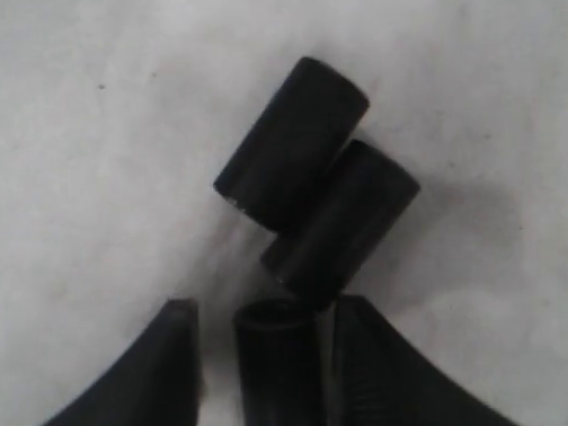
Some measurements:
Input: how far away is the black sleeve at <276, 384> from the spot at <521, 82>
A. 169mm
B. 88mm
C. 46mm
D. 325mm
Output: B.
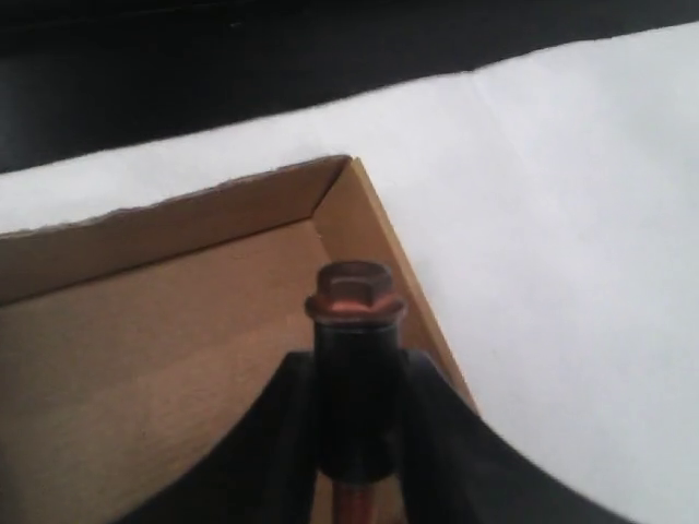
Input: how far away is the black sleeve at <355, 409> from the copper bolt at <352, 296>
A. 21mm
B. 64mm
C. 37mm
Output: A.
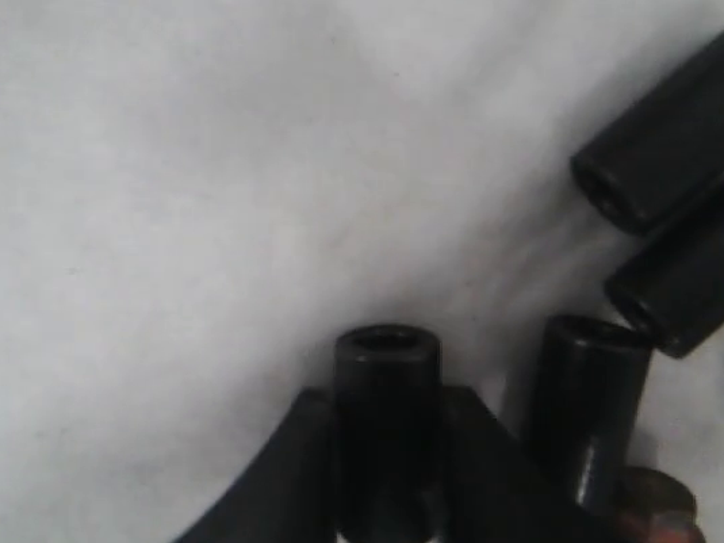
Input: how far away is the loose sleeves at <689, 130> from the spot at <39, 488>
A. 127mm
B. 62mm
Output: A.
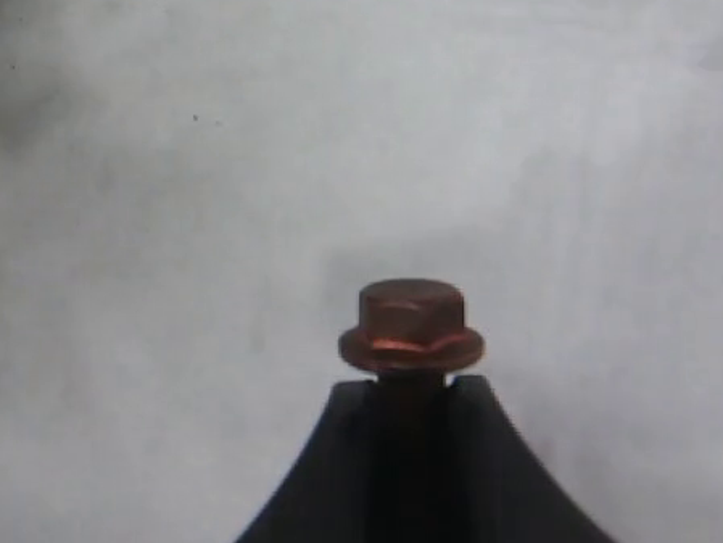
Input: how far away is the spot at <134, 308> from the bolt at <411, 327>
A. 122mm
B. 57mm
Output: A.
